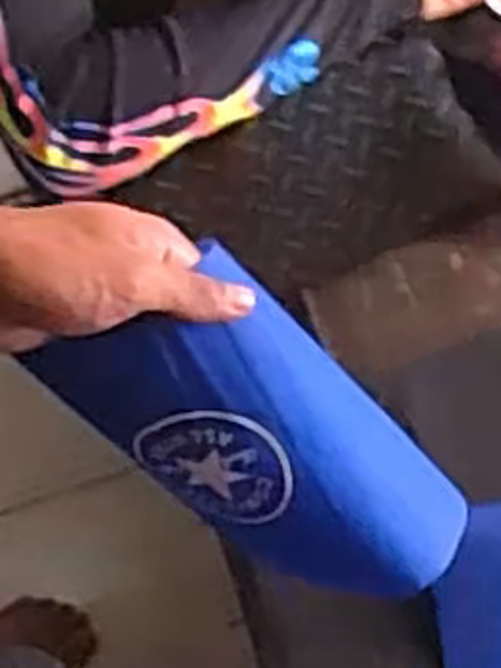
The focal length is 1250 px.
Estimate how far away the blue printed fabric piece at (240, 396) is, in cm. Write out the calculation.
Opposite edges: (139, 317), (414, 593)
Physical size: about 17.7 cm
Apparent size = sqrt((414 - 139)^2 + (593 - 317)^2) = 390 px
Distance from the camera = focal length * physical size / apparent size = 1250 * 17.7 / 390 = 56.7 cm
